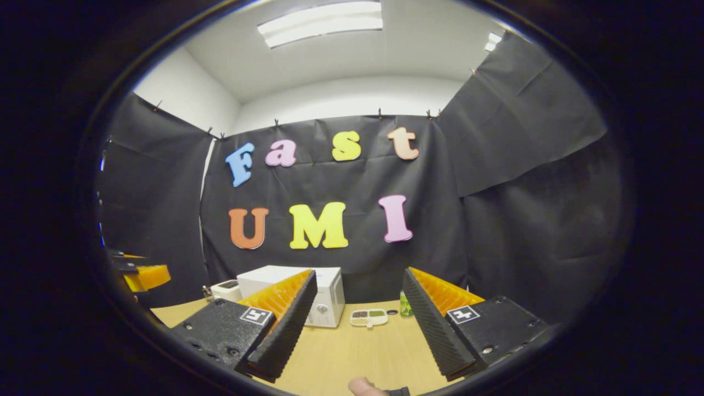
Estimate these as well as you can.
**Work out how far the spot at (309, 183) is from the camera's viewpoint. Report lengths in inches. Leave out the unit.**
43.0

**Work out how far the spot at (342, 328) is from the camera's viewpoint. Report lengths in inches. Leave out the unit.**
21.3

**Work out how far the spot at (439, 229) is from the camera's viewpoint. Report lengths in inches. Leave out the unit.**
36.2

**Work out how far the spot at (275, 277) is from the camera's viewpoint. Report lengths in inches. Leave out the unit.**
26.0

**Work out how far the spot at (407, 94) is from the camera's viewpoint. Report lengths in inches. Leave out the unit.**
64.0

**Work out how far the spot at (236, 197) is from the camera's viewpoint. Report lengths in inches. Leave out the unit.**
40.2

